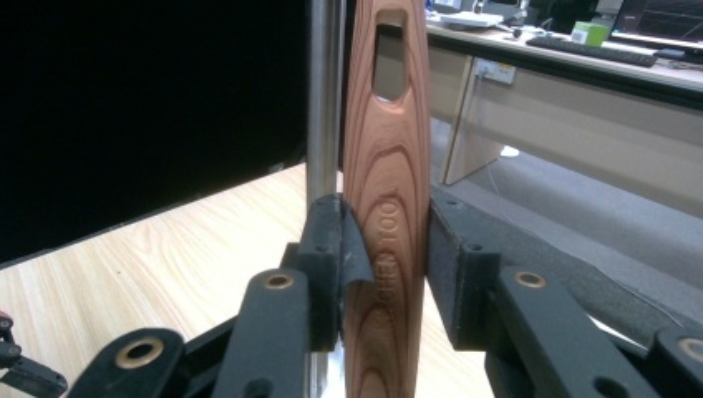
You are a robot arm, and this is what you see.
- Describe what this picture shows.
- A black gripper holds a brown wood-grain utensil handle upright over a light wooden table, with a metal pole behind it and an office desk in the background.
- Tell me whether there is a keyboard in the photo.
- Yes, there is.
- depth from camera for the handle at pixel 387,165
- 3.6 inches
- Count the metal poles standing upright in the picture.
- There is one upright metal pole.
